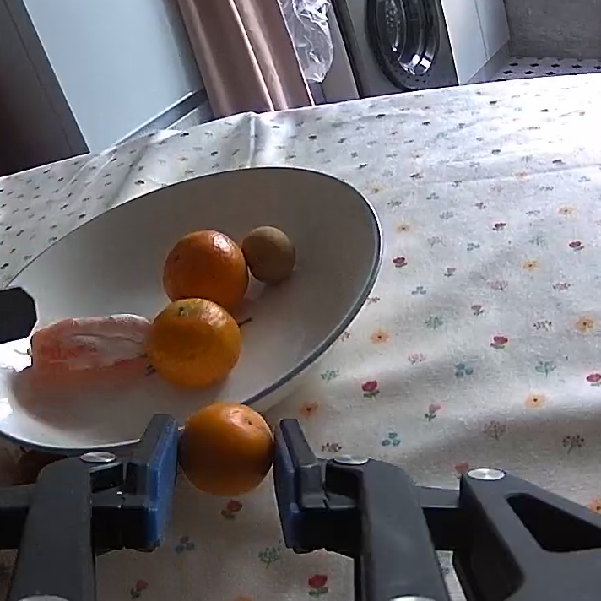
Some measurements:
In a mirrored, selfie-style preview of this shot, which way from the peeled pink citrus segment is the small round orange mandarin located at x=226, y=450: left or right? left
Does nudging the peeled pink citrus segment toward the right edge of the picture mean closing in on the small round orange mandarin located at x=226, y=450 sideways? yes
